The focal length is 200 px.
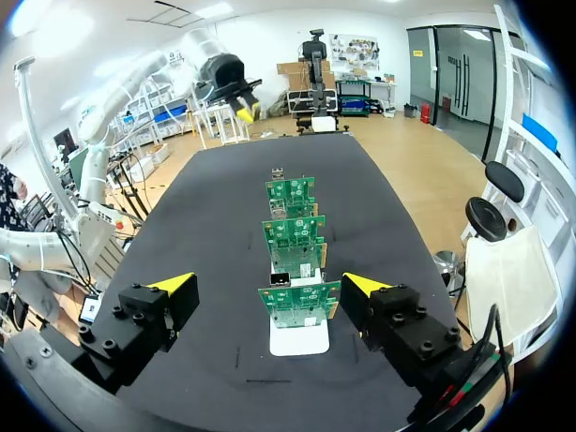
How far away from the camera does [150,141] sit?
3.689 m

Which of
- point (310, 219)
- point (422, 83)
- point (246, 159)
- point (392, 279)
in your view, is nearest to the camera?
point (310, 219)

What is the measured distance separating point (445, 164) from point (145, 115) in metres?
5.922

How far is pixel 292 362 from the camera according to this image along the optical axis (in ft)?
0.685

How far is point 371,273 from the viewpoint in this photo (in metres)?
0.298

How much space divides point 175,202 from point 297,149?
1.445 feet

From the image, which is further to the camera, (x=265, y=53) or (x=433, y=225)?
(x=265, y=53)

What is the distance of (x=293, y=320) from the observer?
0.199 meters

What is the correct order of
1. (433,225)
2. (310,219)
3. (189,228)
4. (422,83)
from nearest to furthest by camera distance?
(310,219)
(189,228)
(433,225)
(422,83)

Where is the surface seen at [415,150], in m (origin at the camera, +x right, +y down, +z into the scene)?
(1.737, -0.861, 2.177)

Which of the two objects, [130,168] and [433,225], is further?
[130,168]

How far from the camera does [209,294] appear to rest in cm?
29.7

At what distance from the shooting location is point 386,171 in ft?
6.100

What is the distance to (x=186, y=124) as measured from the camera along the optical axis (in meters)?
3.546

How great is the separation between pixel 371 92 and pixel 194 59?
164.92 inches

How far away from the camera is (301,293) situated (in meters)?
0.152

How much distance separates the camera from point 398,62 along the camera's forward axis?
281.0 centimetres

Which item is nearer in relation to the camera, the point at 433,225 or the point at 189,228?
the point at 189,228

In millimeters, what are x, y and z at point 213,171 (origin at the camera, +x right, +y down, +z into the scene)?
(-251, -151, 624)

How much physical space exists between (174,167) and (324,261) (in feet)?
9.944

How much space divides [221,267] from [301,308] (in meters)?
0.211

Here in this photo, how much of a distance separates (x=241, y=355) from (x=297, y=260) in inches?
6.25

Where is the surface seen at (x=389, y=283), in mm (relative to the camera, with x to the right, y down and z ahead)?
(165, 110, 277)
